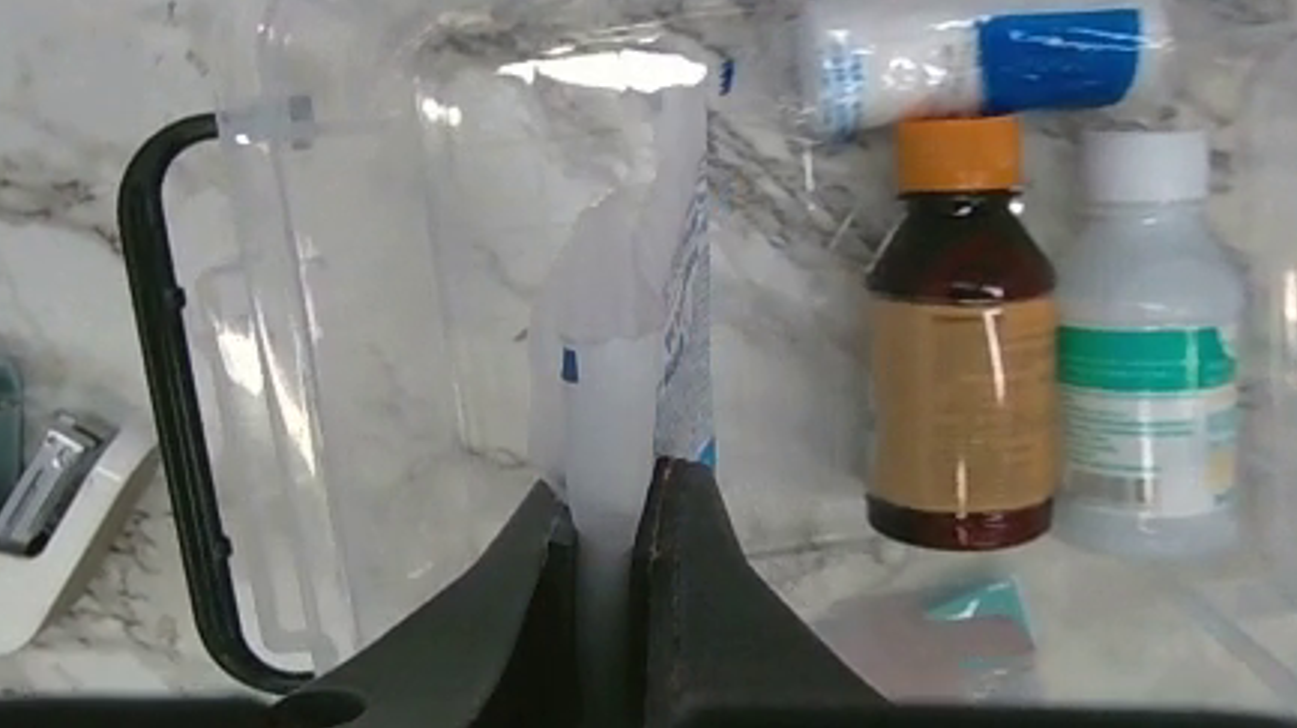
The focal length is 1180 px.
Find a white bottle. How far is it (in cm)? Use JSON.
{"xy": [1145, 283], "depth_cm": 26.6}
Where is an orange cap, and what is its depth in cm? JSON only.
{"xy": [948, 154], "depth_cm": 26.4}
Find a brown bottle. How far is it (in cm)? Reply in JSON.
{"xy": [960, 283], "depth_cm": 26.1}
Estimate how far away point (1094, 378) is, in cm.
27.1
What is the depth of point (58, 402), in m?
0.293
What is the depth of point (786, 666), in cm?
8.2
